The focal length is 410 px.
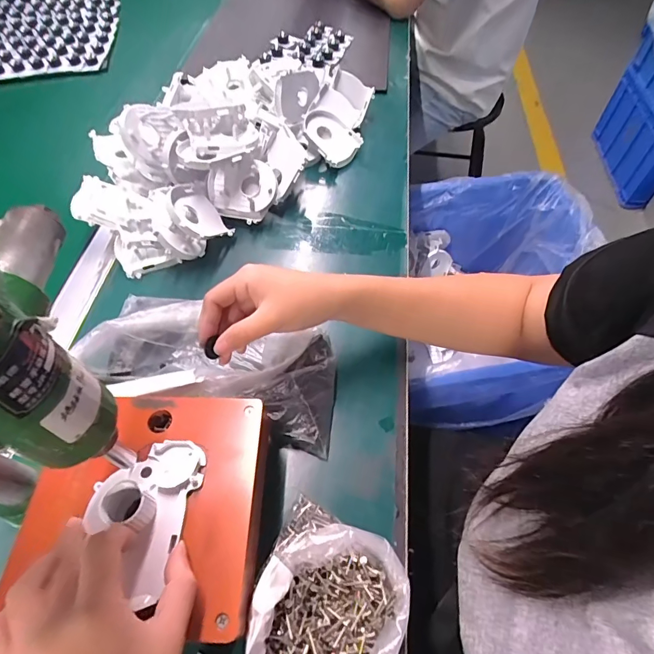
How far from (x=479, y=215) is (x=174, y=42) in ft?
3.60

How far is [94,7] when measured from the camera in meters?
0.81

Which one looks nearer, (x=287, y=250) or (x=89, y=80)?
(x=287, y=250)

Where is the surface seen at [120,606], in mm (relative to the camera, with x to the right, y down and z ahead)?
(-102, 138, 203)

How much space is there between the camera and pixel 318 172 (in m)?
0.58

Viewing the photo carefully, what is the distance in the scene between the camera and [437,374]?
575mm

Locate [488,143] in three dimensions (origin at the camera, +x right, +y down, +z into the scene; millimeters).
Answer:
(472, -538, 1200)

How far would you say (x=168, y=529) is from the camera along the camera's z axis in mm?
268

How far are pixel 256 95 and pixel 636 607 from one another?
0.65 metres

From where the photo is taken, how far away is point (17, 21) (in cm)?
77.7

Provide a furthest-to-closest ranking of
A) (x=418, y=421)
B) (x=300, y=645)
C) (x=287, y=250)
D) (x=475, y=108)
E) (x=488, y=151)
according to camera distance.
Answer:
1. (x=488, y=151)
2. (x=475, y=108)
3. (x=418, y=421)
4. (x=287, y=250)
5. (x=300, y=645)

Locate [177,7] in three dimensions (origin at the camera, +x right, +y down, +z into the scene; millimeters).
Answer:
(-465, -993, 1279)

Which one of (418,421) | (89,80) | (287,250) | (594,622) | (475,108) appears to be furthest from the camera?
(475,108)

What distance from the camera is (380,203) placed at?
54.4 centimetres

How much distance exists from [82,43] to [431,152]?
1043 mm

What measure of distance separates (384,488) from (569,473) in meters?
0.16

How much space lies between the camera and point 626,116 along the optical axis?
1371mm

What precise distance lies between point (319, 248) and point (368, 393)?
19.5cm

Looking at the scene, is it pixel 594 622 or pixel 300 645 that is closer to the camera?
pixel 594 622

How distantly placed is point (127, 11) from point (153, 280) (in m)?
1.37

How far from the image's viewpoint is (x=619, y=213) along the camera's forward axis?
1332 millimetres

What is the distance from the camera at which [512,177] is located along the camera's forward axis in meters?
0.78

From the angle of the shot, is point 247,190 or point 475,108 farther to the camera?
point 475,108
